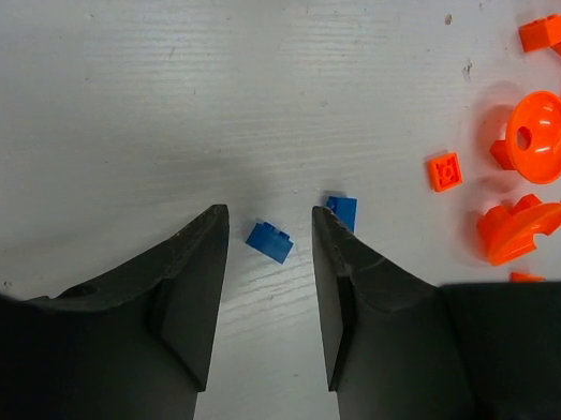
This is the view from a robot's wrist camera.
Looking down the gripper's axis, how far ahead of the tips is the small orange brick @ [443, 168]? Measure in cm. Approx. 4.7 centimeters.
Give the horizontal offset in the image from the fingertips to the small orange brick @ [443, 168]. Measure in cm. Right 8.0 centimeters.
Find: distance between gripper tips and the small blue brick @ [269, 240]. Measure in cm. Approx. 2.3 centimeters.
